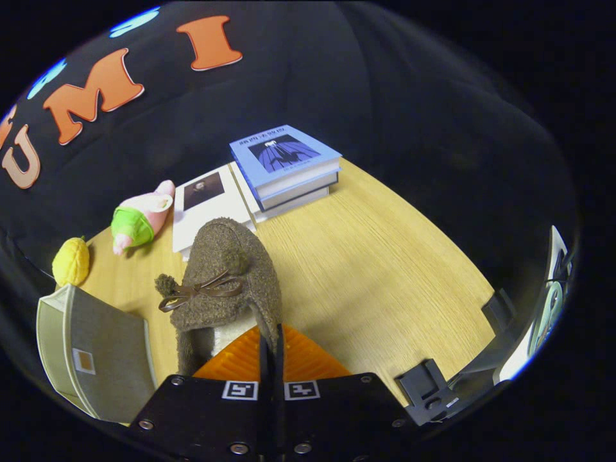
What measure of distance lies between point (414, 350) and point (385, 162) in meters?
0.837

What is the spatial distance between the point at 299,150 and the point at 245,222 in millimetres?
191

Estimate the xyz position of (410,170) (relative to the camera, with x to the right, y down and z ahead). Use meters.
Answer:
(0.429, -0.283, 0.762)

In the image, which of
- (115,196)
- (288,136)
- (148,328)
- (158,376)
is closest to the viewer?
(158,376)

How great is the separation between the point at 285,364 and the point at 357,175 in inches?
18.51

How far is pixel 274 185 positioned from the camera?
0.337 metres

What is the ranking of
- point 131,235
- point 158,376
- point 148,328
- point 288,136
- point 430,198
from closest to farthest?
1. point 158,376
2. point 148,328
3. point 131,235
4. point 288,136
5. point 430,198

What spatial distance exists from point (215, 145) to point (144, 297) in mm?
562

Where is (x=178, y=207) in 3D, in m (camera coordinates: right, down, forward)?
(-0.297, -0.066, 0.418)

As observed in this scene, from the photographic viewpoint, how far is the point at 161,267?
1.123ft

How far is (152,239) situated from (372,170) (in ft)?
3.046

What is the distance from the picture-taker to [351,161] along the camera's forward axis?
88.1 centimetres

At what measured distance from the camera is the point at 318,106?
0.643 m

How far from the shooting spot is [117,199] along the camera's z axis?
0.509m

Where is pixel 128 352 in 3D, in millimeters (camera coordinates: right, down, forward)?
(-248, 204, 167)

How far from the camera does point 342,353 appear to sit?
21.8 centimetres

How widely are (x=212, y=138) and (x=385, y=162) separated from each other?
69.8 centimetres

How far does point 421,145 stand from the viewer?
645 mm

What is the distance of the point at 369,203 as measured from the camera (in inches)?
15.96

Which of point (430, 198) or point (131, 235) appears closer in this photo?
point (131, 235)

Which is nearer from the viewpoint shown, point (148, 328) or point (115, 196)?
point (148, 328)

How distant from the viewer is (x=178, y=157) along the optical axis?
0.552 m

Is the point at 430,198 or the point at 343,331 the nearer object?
the point at 343,331
